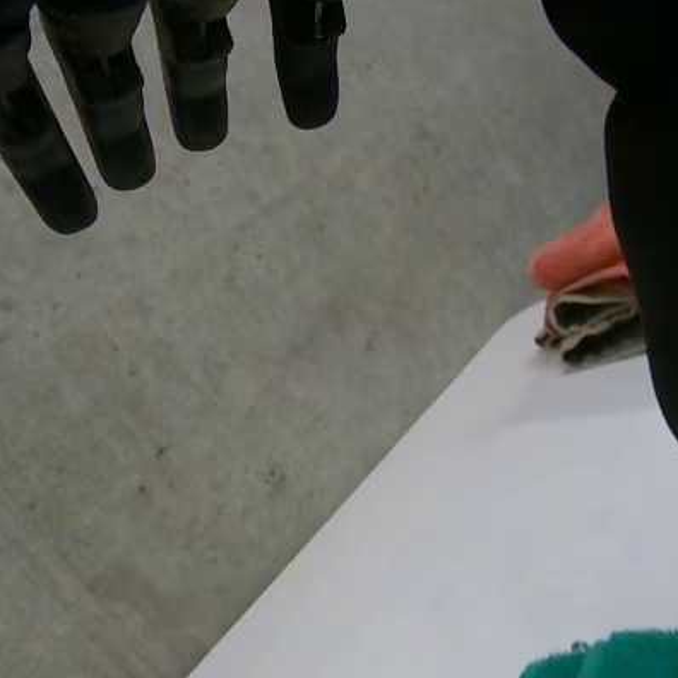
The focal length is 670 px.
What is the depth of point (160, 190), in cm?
68.7
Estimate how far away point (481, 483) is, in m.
0.535
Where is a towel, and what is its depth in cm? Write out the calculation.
Location: (591, 317)
Endpoints: (565, 236), (596, 360)
Size in the image = sqrt((596 - 565)^2 + (360 - 236)^2) = 128 px
Real size: about 11.5 cm
Distance from the camera = focal length * real size / size in the image = 670 * 11.5 / 128 = 60.2 cm
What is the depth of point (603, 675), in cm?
23.6
